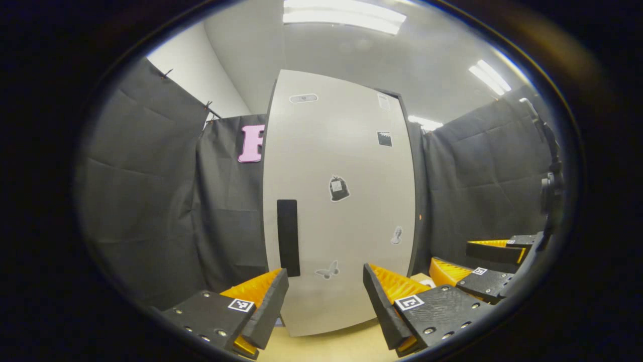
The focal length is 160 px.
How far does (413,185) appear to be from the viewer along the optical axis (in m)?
0.376

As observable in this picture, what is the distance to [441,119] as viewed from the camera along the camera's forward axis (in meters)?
2.434

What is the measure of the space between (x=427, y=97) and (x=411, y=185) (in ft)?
8.983

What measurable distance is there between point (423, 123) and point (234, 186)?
1609mm

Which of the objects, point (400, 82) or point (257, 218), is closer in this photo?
point (257, 218)

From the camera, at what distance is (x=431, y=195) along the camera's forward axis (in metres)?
0.947

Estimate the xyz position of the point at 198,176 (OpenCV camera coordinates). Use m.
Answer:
(-0.828, -0.048, 0.865)

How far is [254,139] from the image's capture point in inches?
41.40

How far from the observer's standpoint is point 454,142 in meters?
0.921

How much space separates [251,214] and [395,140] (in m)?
0.876

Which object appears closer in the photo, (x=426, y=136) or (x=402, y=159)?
(x=402, y=159)

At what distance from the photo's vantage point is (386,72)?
5.274 feet

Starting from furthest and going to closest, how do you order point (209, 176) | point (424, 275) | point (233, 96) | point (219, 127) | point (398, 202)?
point (233, 96)
point (219, 127)
point (209, 176)
point (424, 275)
point (398, 202)

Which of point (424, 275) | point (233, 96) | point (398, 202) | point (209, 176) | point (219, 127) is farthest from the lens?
point (233, 96)

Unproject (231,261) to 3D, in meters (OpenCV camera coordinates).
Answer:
(-0.553, 0.554, 0.774)

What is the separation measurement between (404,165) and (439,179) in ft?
2.797

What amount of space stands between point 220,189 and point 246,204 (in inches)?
8.58

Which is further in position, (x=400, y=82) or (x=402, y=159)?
(x=400, y=82)

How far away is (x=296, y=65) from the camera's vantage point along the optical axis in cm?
160.8

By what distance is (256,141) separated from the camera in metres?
1.050

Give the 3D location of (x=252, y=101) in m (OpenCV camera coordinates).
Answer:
(-1.248, -1.699, 2.408)

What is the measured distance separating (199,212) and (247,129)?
76.1 centimetres

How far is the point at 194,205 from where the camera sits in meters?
0.803
